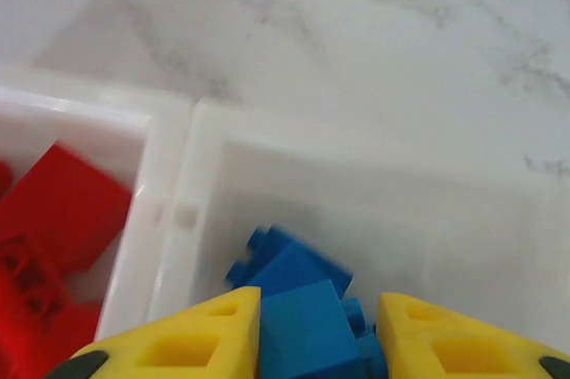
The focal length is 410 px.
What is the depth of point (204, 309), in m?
0.080
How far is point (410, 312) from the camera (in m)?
0.080
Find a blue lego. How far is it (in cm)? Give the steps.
Location: (317, 370)
Edges: (261, 358), (383, 358)
Span in the image = 383 - 261 = 122 px
Real span ≈ 2.5 cm
Depth = focal length × real span / span in the image = 410 × 2.5 / 122 = 8.4 cm
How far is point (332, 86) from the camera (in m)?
0.214
